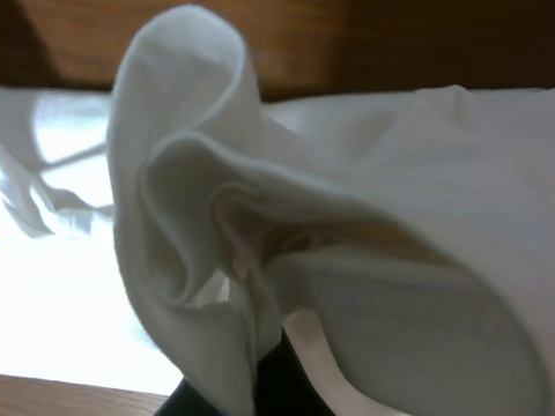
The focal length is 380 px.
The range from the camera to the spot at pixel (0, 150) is 171 mm.
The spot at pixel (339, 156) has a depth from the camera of 167 mm.
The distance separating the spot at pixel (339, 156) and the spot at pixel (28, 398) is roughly 230 mm.
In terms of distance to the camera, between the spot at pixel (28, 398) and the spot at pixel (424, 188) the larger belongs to the spot at pixel (28, 398).
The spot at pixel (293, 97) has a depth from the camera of 163 mm.
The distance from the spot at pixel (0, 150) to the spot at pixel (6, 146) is 4 mm.
